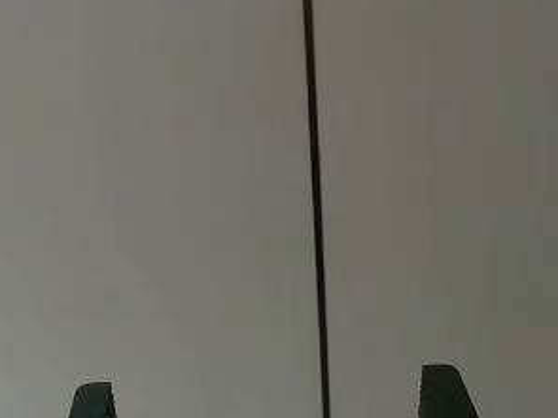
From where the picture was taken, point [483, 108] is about 306 mm away.
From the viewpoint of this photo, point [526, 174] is 315 mm away.
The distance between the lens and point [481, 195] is 325 mm.
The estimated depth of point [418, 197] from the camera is 336 mm.
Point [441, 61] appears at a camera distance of 300 mm.
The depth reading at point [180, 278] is 402 mm.
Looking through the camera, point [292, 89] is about 327 mm away.
